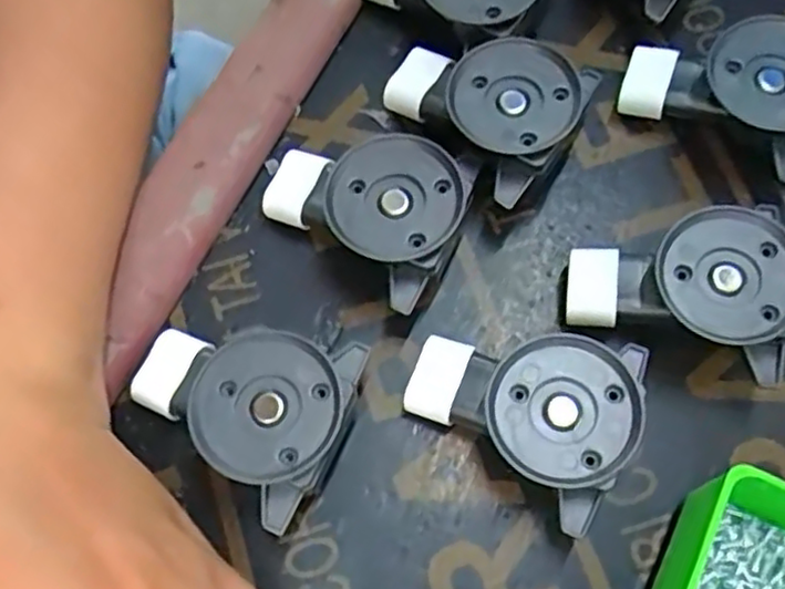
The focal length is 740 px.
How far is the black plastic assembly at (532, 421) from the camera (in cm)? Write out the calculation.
Edges: (402, 407), (646, 409)
Physical span ≈ 7.2 cm
Apparent span = √((646 − 402)² + (409 − 407)²) = 244 px
Distance from the camera = focal length × physical span / apparent span = 740 × 7.2 / 244 = 21.8 cm
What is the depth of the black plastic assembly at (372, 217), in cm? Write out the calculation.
Edges: (287, 151), (446, 262)
Physical span ≈ 6.3 cm
Apparent span = √((446 − 287)² + (262 − 151)²) = 194 px
Distance from the camera = focal length × physical span / apparent span = 740 × 6.3 / 194 = 24.0 cm
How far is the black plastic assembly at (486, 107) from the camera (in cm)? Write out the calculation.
Edges: (412, 48), (552, 167)
Physical span ≈ 6.2 cm
Apparent span = √((552 − 412)² + (167 − 48)²) = 184 px
Distance from the camera = focal length × physical span / apparent span = 740 × 6.2 / 184 = 24.9 cm
